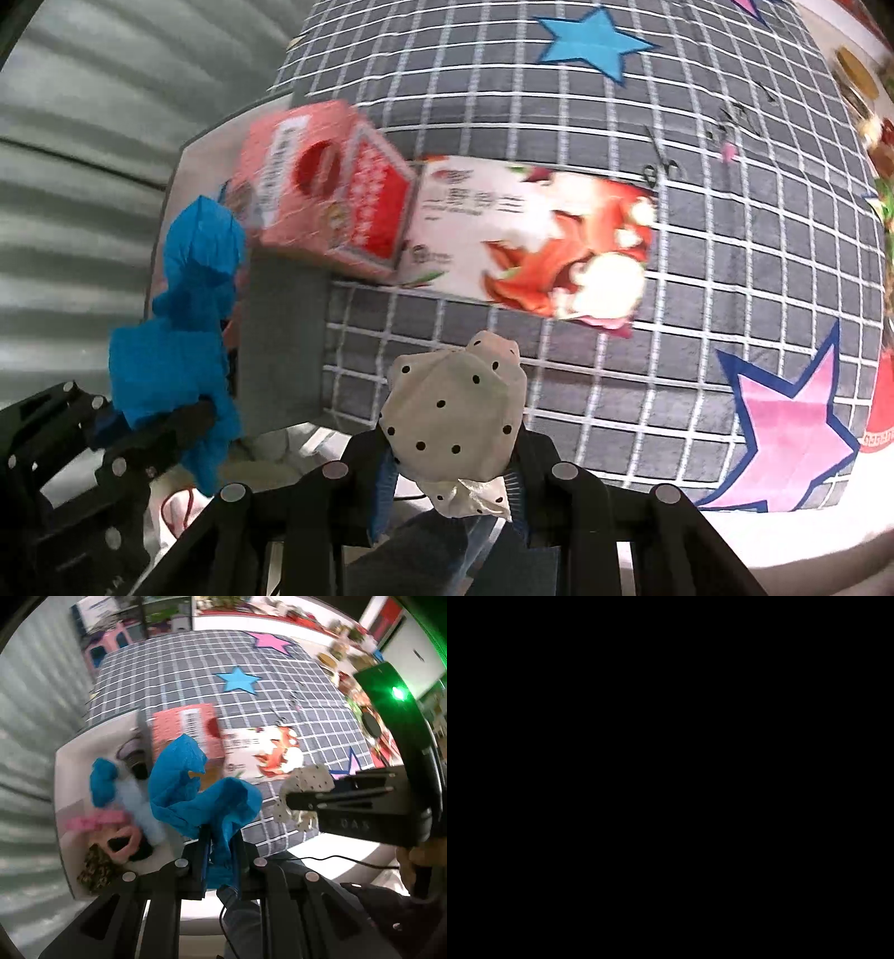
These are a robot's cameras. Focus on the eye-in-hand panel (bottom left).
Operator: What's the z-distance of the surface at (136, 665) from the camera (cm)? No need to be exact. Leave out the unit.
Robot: 40
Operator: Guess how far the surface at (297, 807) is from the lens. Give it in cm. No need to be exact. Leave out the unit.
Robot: 16
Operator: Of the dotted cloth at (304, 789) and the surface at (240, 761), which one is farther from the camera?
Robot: surface at (240, 761)
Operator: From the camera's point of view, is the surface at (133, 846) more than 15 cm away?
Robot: yes
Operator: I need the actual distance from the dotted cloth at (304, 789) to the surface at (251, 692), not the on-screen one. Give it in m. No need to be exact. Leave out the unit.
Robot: 0.34
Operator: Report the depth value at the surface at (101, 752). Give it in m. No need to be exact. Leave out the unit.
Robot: 0.31
